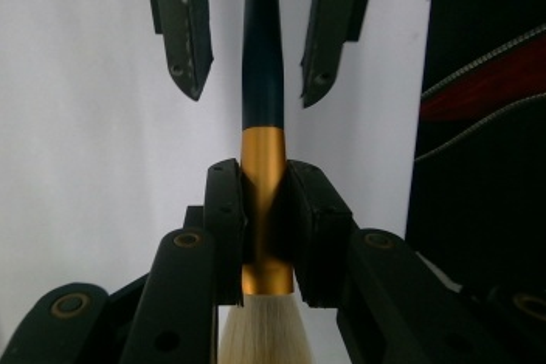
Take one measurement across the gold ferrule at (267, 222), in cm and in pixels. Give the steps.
True span ≈ 4.1 cm
Edges: (267, 127), (267, 293)
Span in pixels = 293 − 127 = 166 px
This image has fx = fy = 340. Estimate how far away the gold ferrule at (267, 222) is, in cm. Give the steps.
Distance = focal length × true span / span in pixels = 340 × 4.1 / 166 = 8.4 cm
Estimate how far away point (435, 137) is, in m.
0.23
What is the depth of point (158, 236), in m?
0.21
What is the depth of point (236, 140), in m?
0.20
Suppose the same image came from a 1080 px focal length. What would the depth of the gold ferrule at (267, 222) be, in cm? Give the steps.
Distance = focal length × true span / span in pixels = 1080 × 4.1 / 166 = 26.7 cm
